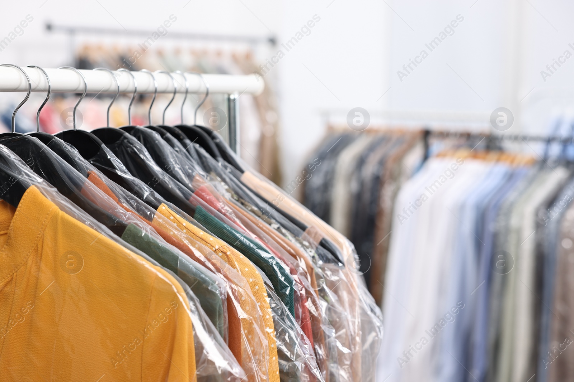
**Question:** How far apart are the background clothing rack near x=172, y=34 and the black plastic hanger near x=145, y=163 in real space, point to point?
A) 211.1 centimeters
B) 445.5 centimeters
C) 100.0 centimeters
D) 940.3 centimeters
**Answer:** A) 211.1 centimeters

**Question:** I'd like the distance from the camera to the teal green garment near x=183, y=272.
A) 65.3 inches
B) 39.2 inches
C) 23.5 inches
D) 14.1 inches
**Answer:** B) 39.2 inches

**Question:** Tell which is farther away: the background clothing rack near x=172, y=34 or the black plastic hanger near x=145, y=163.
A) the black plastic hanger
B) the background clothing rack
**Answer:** B) the background clothing rack

